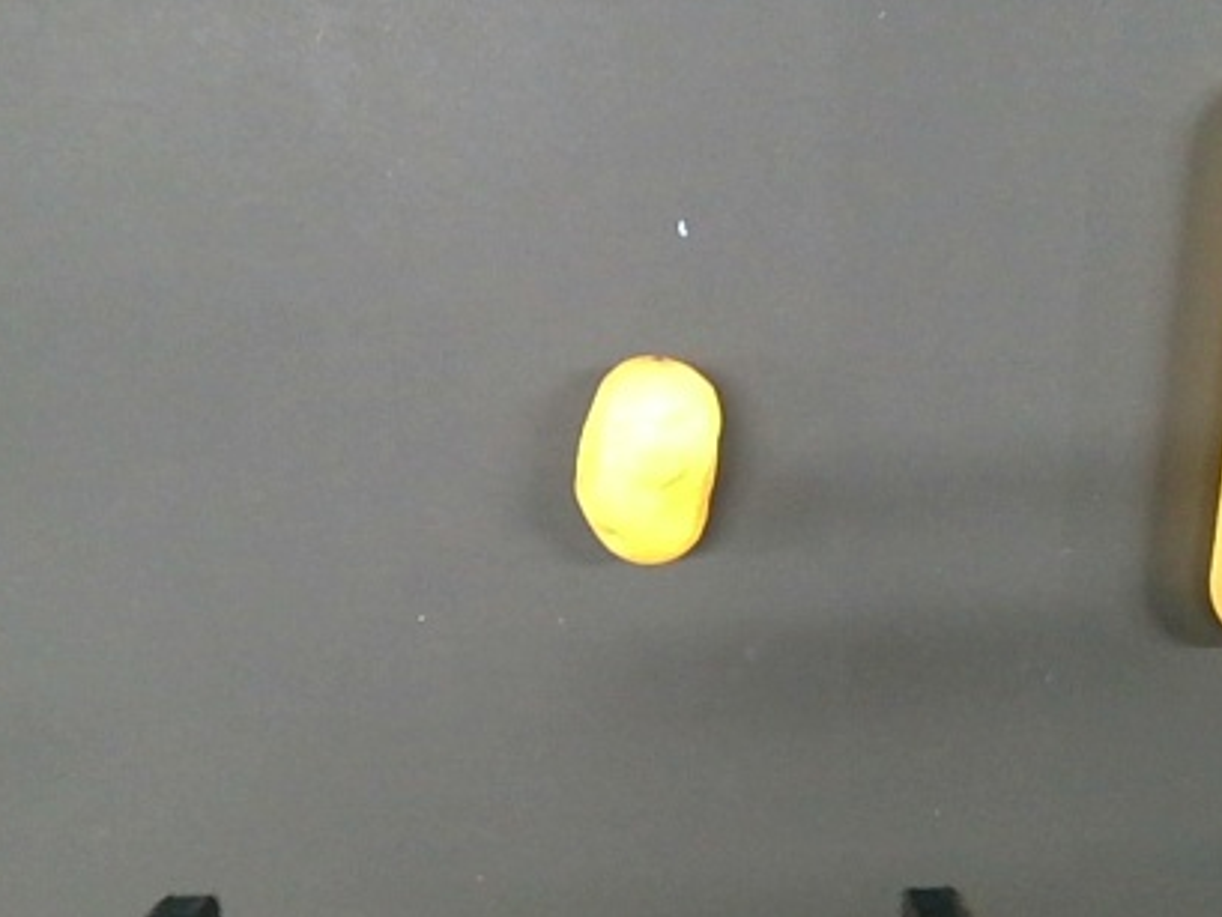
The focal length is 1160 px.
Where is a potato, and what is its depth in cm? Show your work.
Position in the image: (646, 449)
Edges: (635, 563), (658, 358)
Span in pixels = sqrt((658 - 635)^2 + (563 - 358)^2) = 206 px
True span ≈ 9.0 cm
Depth = focal length * true span / span in pixels = 1160 * 9.0 / 206 = 50.7 cm
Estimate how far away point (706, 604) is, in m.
0.561
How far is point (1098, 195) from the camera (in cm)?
50.7
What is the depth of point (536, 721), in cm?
57.8
